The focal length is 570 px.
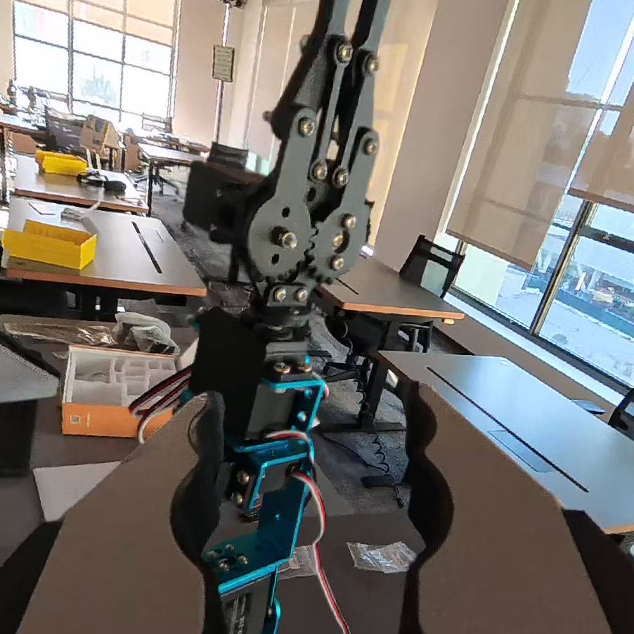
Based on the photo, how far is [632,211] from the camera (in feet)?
13.052

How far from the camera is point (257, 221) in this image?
174 millimetres

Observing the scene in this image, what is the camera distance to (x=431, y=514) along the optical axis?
93 millimetres

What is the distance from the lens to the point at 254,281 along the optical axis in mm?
189

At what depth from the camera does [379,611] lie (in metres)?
0.519

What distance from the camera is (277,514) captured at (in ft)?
0.804

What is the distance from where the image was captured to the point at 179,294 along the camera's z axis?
2.416m

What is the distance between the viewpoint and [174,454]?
10.5cm
